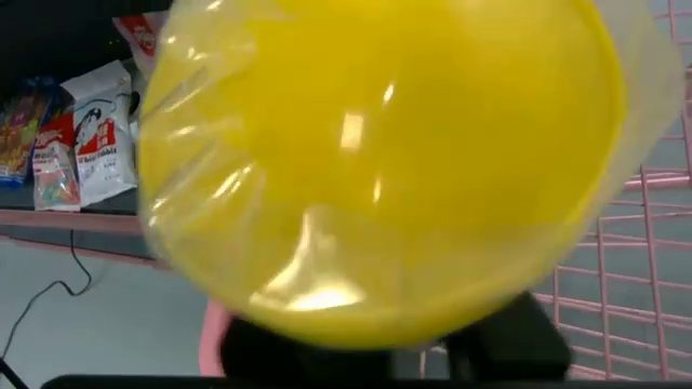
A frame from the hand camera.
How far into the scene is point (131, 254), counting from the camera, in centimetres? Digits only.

114.4

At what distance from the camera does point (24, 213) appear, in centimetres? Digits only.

66.8

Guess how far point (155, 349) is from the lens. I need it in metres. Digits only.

1.104

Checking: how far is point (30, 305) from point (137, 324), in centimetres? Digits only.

61.8

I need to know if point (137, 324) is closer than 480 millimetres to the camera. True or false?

False.

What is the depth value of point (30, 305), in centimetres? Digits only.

140.6

